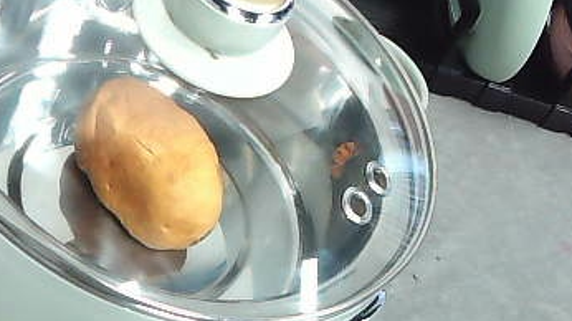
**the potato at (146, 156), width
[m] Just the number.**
0.086

